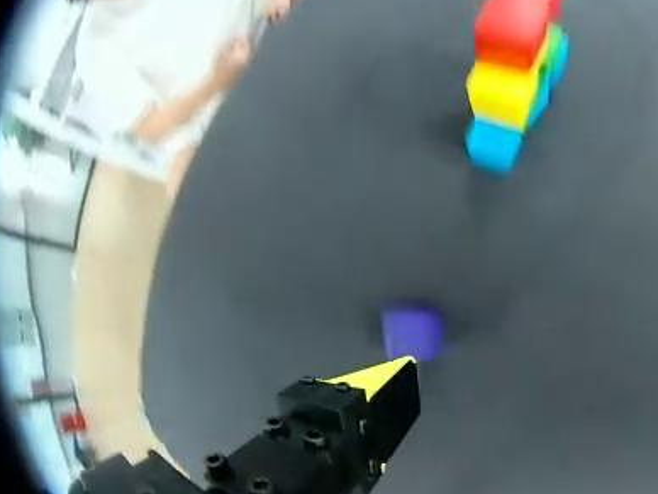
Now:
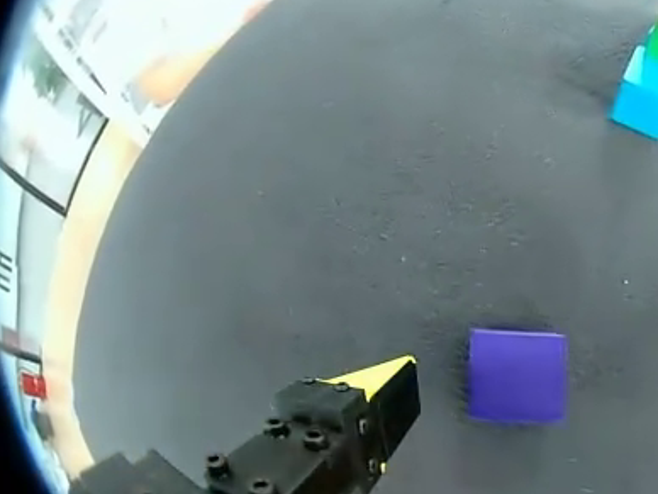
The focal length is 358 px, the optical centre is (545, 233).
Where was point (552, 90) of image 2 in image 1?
[431, 144]
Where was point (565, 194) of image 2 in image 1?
[439, 223]
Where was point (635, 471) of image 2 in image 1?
[494, 396]
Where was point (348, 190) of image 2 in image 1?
[316, 235]
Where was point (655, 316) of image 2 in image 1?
[499, 299]
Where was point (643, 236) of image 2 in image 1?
[490, 247]
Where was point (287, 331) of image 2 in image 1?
[297, 324]
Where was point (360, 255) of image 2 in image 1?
[329, 275]
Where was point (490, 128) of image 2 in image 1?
[392, 182]
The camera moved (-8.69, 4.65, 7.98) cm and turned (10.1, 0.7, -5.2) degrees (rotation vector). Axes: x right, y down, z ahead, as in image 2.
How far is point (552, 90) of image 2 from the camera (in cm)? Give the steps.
Match in image 1: (431, 144)
Lens distortion: too large to triangulate
Depth ≈ 17.8 cm
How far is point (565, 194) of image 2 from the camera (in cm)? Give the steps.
Match in image 1: (439, 223)
Lens distortion: small
With the camera's turn undone = (439, 223) rotated by (-10.1, -0.7, 5.2) degrees = (432, 277)
Parallax in x = 432 - 565 = -133 px
Pixels from centre = 432 - 545 = -113 px
Depth = (focal length · move right - pixels from centre · move ahead) / parallax = (358 · (-8.69) - (-113) · 7.98) / (-133) = (-3111.02 - (-901.74)) / (-133) = -2209.28 / (-133) = 16.6 cm
